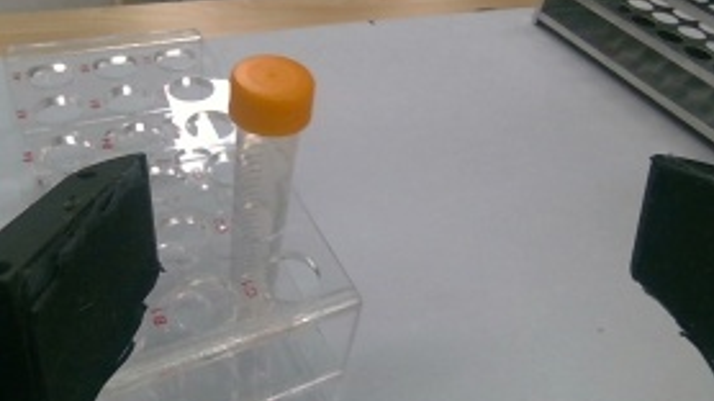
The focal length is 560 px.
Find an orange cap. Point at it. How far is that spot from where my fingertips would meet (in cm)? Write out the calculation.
Where the fingertips would meet: pixel (385, 182), depth ≈ 11.2 cm
Orange cap: pixel (270, 109), depth ≈ 13.1 cm
Ahead = object depth − fingertip depth = 13.1 − 11.2 = 1.9 cm
Right of the fingertips ≈ -2.5 cm
Down from the fingertips ≈ -1.7 cm
Distance = √(ahead² + right² + down²) = √(1.9² + (-2.5)² + (-1.7)²) = 3.6 cm
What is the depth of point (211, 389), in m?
0.155
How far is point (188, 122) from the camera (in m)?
0.203
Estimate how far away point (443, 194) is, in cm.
29.7
